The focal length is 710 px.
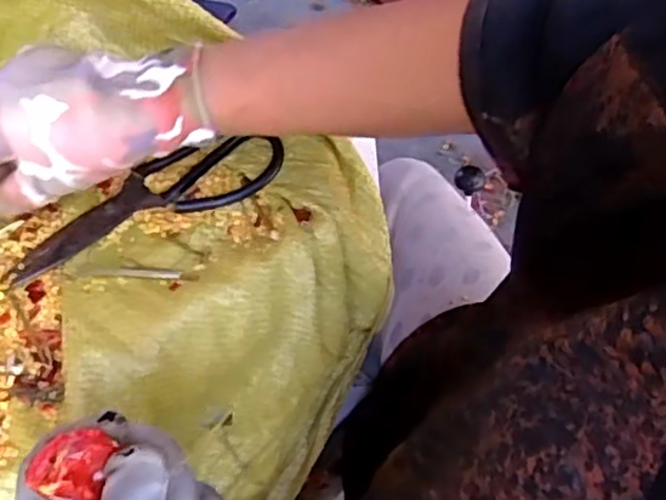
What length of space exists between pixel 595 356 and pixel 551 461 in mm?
47

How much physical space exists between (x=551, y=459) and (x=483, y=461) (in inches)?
1.54

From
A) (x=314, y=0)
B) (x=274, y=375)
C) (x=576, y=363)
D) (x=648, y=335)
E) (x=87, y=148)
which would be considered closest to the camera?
(x=648, y=335)

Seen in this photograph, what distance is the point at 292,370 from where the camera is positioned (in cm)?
46.7

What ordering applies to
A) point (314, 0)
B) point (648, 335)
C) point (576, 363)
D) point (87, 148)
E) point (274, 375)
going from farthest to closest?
1. point (314, 0)
2. point (274, 375)
3. point (87, 148)
4. point (576, 363)
5. point (648, 335)

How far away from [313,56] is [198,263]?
150 mm

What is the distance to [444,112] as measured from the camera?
385 millimetres

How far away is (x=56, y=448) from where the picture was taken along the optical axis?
29.2 centimetres

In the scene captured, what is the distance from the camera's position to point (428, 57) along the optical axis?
0.36m

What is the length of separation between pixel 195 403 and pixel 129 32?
256 millimetres

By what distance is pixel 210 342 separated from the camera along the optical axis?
1.406 ft

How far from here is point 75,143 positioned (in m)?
0.37

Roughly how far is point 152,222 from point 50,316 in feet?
0.28

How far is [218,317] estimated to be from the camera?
0.43 meters

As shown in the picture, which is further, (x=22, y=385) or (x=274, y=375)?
(x=274, y=375)

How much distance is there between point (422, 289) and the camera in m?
0.60

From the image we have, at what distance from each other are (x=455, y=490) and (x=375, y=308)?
0.23 meters

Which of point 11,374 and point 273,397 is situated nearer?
point 11,374

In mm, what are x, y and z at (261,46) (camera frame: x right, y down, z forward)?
(-38, -107, 375)

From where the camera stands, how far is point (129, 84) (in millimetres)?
379

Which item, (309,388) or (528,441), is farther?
(309,388)

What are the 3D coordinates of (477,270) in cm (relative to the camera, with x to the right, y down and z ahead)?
(12.3, 1.7, 59.6)

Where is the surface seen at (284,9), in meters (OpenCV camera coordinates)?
(-0.123, -0.613, 1.808)
